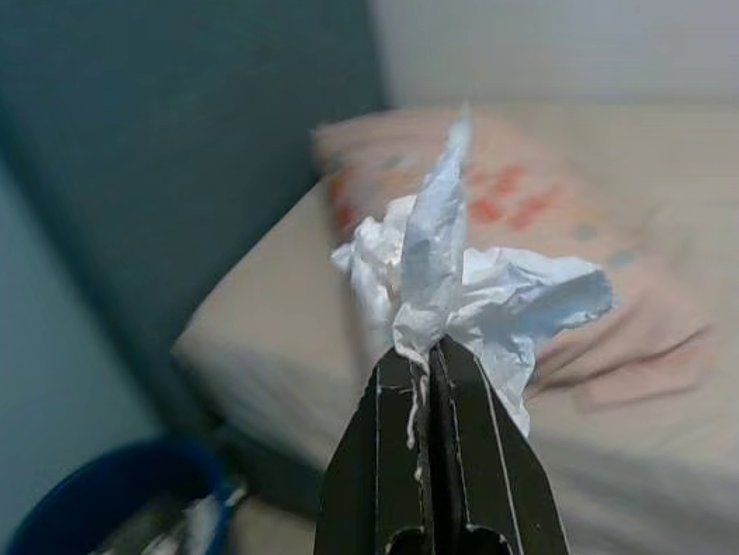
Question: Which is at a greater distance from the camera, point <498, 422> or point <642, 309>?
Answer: Point <642, 309>

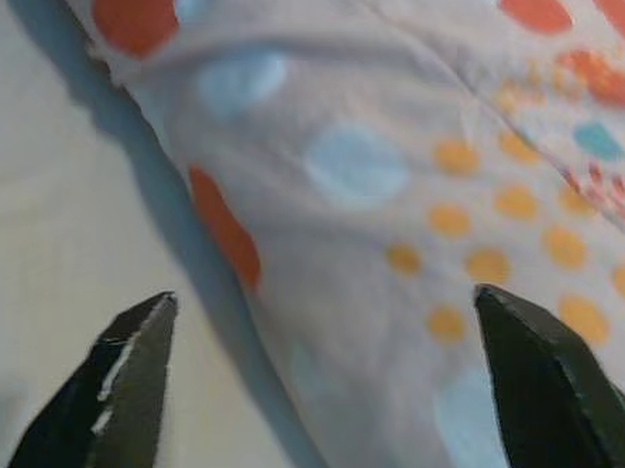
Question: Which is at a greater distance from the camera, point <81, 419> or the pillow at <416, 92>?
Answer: The pillow at <416, 92>

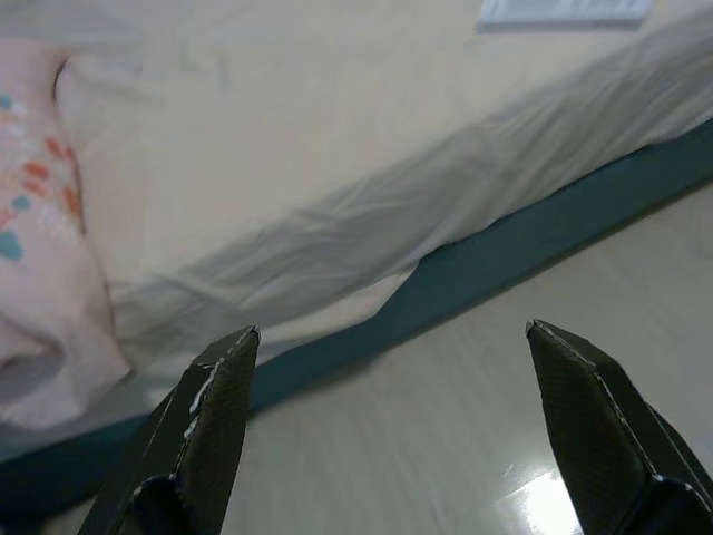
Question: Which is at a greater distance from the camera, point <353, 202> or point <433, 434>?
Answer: Point <433, 434>

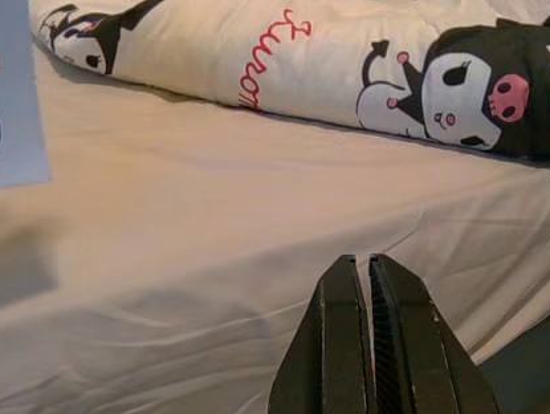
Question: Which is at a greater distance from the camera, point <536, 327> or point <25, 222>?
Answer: Point <536, 327>

